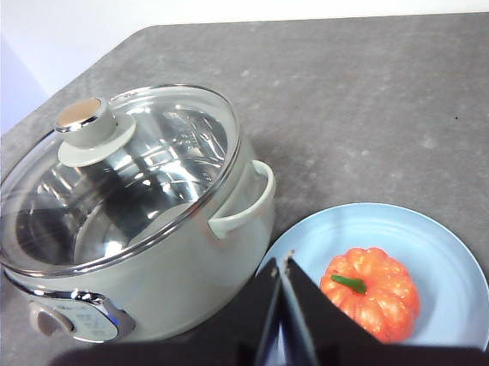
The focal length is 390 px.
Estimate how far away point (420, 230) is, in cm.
37.3
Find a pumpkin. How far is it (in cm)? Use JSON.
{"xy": [365, 282], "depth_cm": 30.4}
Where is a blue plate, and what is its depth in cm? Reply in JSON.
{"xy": [455, 318], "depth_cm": 32.1}
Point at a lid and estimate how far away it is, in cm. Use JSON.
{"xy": [126, 165], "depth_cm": 44.2}
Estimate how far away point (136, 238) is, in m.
0.45
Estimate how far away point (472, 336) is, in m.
0.30
